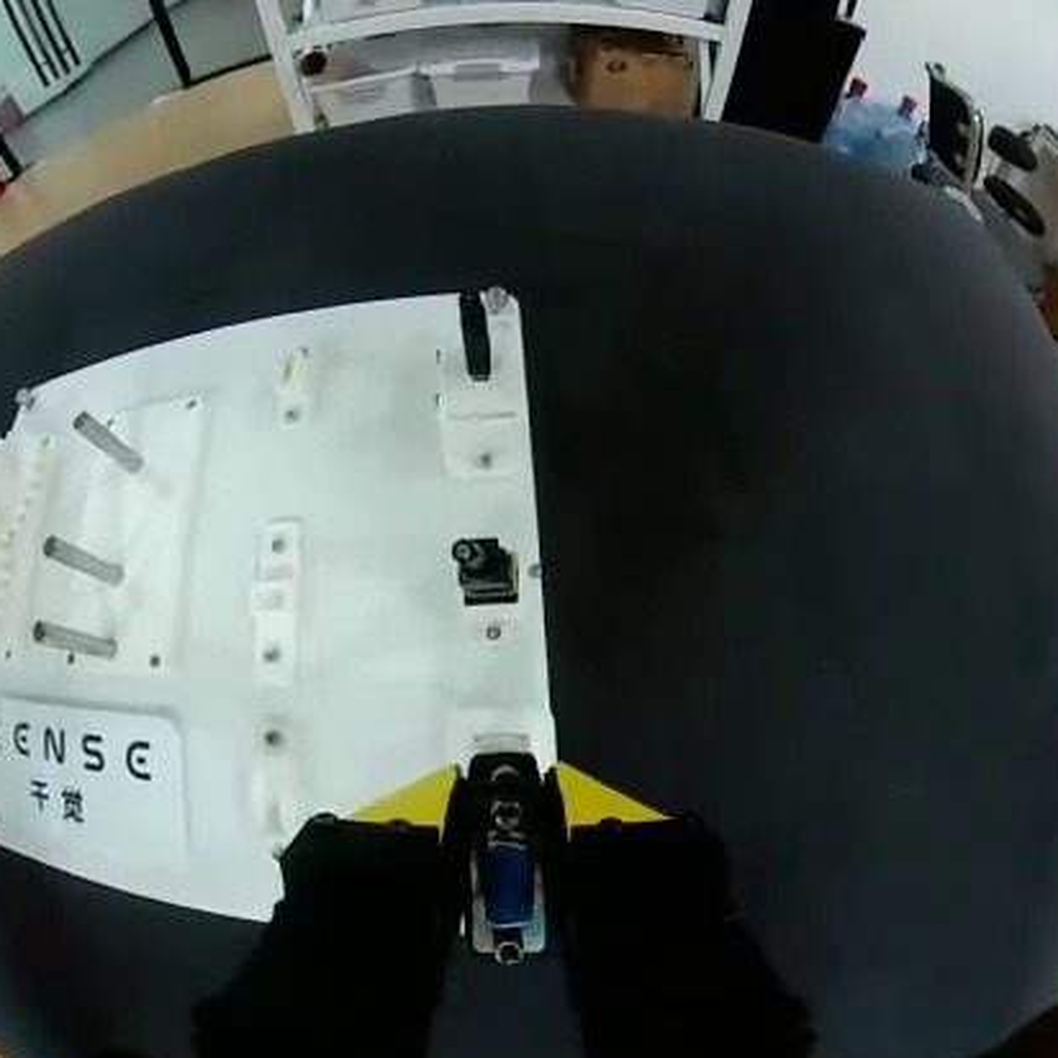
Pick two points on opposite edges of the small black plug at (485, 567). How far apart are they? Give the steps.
Actual size: about 2.1 cm
Edges: (485, 537), (485, 604)
Size in pixels = 604 - 537 = 67 px
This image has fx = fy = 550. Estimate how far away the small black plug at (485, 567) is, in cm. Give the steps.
Depth = focal length * actual size / size in pixels = 550 * 2.1 / 67 = 17.2 cm
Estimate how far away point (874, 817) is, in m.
0.17
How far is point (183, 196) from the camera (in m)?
0.26
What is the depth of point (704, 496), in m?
0.20
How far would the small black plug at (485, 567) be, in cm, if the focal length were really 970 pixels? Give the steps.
Depth = focal length * actual size / size in pixels = 970 * 2.1 / 67 = 30.4 cm
